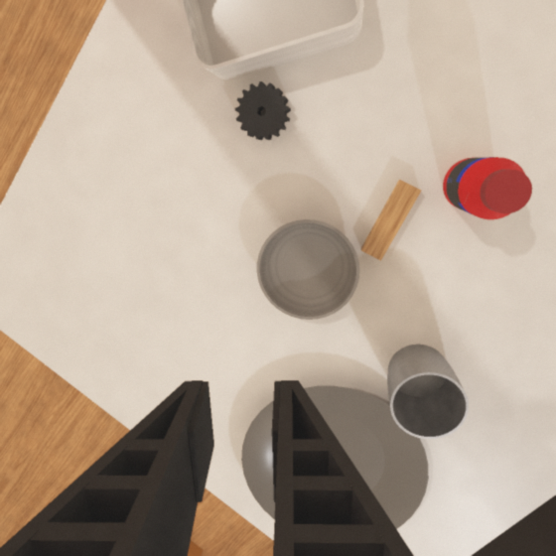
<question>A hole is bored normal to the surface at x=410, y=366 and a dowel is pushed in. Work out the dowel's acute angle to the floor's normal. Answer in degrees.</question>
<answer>89</answer>
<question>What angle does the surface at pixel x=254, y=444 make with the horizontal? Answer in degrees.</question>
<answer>25</answer>
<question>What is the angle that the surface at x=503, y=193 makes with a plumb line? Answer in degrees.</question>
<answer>90</answer>
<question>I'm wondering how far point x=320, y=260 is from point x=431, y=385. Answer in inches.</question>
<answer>7</answer>
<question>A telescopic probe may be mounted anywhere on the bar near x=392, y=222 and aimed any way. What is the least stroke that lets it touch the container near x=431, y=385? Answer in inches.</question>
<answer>4</answer>
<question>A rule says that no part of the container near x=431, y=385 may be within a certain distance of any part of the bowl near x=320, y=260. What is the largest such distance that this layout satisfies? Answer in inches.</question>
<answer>3</answer>
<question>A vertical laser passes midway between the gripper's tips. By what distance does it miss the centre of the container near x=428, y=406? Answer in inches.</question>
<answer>7</answer>
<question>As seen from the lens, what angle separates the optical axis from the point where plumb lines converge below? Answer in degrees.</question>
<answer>18</answer>
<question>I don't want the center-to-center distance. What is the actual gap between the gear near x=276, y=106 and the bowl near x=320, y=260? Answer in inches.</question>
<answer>3</answer>
